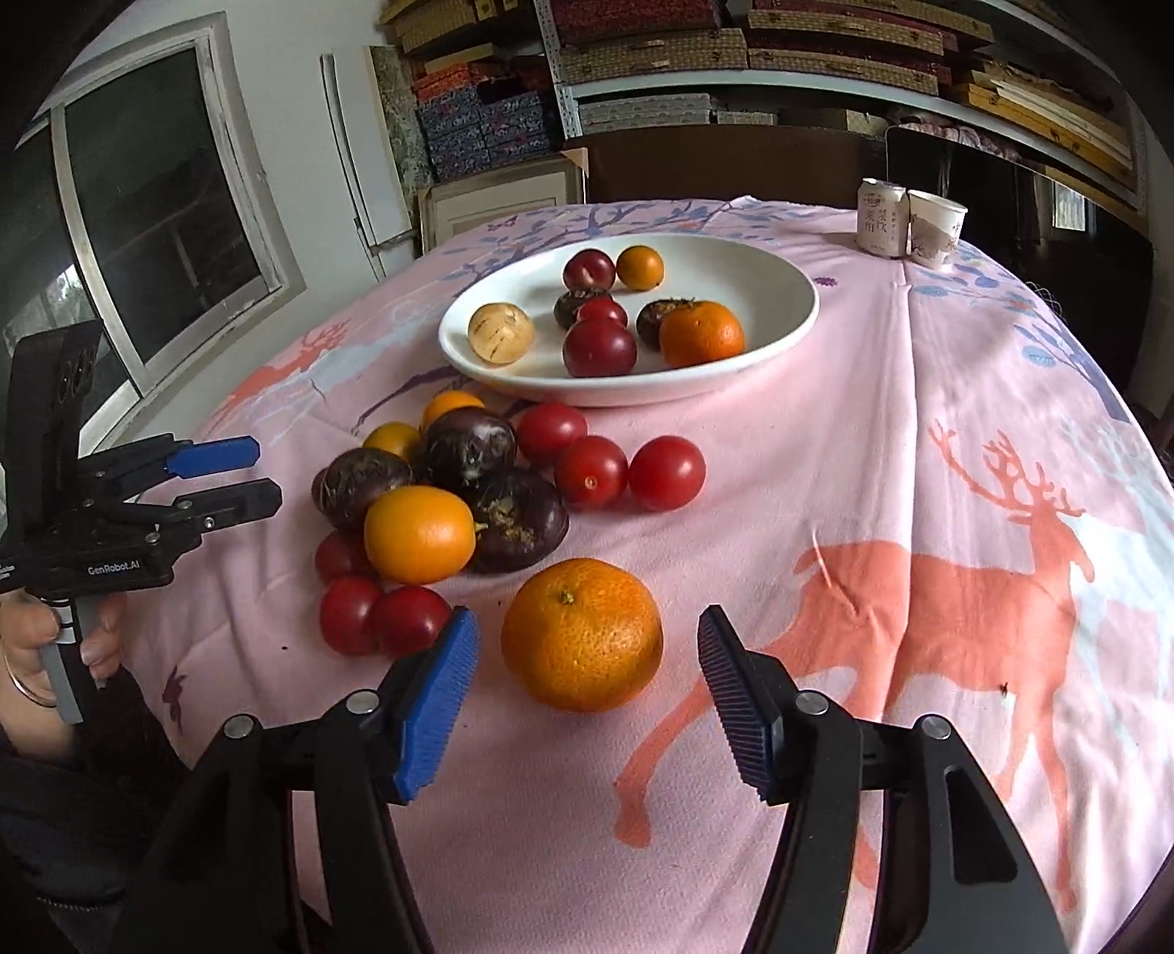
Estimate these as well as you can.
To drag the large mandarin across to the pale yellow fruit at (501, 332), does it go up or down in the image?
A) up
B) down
A
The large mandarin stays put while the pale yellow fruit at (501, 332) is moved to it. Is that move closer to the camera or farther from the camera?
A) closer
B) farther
A
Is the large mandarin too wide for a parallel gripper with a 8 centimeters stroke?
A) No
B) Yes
A
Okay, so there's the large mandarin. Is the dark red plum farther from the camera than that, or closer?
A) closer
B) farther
B
